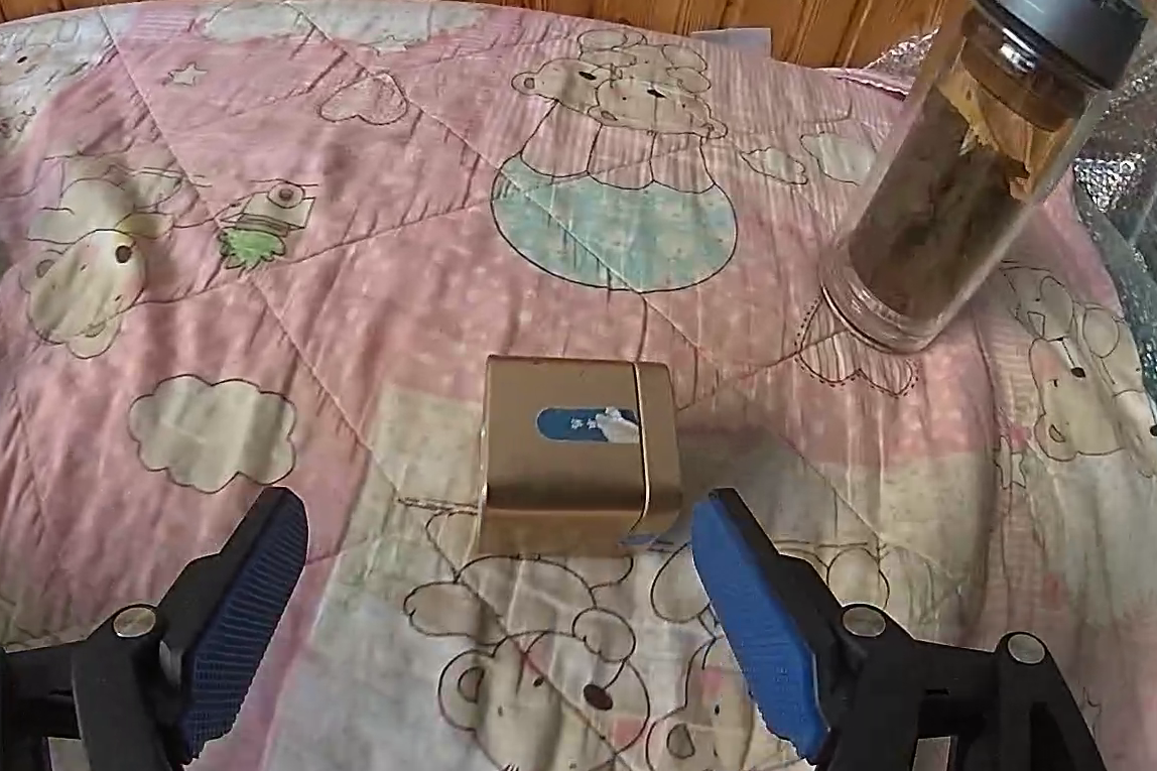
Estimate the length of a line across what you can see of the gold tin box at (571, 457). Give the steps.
Physical span: about 5.2 cm
Opposite edges: (480, 454), (680, 462)
Span in pixels = sqrt((680 - 480)^2 + (462 - 454)^2) = 200 px
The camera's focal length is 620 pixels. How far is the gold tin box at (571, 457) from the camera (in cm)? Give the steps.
Depth = focal length * physical span / span in pixels = 620 * 5.2 / 200 = 16.1 cm
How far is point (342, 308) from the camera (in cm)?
23.1
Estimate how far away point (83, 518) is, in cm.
17.4
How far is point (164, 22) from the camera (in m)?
0.360
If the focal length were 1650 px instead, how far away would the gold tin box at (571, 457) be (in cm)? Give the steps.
Depth = focal length * physical span / span in pixels = 1650 * 5.2 / 200 = 42.9 cm
